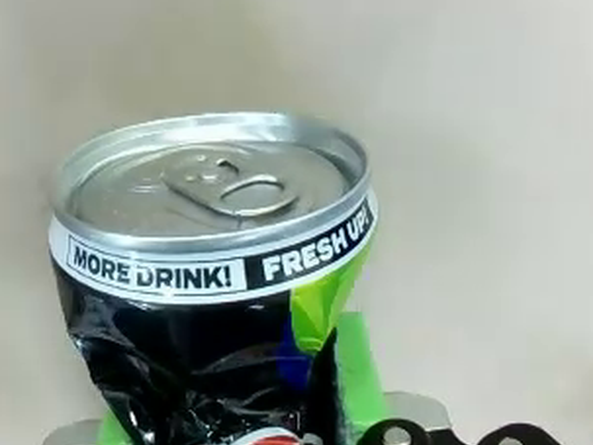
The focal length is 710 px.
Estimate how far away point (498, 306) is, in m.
0.21
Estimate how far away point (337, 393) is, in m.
0.12
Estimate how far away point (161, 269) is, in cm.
11.1
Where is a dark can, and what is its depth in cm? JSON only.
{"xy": [210, 234], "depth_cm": 11.1}
